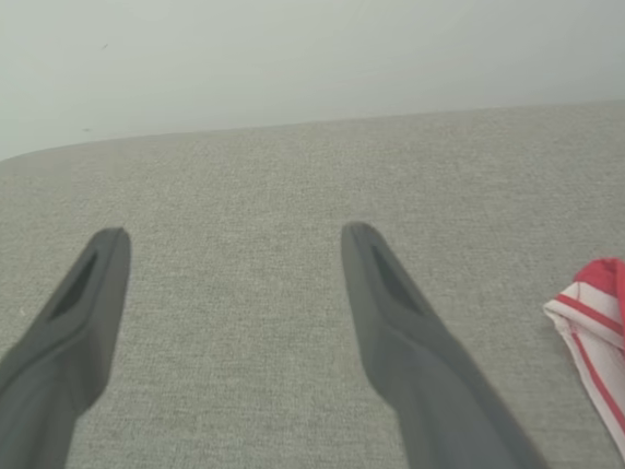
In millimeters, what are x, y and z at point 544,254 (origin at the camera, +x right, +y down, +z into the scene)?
(119, 10, 286)

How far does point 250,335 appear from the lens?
0.26m

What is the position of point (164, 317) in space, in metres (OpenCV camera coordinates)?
(-0.076, 0.043, 0.273)

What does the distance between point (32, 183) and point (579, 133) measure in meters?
0.43

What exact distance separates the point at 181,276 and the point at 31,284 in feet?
0.32

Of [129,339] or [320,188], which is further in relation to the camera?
[320,188]

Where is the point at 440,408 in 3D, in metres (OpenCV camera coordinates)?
(0.016, 0.022, 0.071)

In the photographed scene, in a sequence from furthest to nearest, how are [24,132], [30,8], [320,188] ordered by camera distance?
1. [24,132]
2. [30,8]
3. [320,188]

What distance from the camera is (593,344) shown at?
0.756 feet

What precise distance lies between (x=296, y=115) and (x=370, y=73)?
0.342ft

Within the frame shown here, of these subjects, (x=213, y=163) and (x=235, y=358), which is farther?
(x=213, y=163)

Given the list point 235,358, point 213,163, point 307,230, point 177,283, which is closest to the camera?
point 235,358

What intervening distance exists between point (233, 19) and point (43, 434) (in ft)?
2.00

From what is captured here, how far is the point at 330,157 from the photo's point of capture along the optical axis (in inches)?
16.03

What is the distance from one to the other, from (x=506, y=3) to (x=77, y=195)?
0.48 metres

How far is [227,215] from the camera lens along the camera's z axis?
346 millimetres

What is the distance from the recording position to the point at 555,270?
276 mm

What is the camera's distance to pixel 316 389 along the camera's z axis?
23.3cm

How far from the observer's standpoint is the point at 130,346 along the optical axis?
26.0 centimetres

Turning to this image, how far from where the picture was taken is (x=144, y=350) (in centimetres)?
25.7

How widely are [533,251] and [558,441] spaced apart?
0.11 metres

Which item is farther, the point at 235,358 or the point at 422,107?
the point at 422,107

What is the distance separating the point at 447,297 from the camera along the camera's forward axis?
0.878 ft
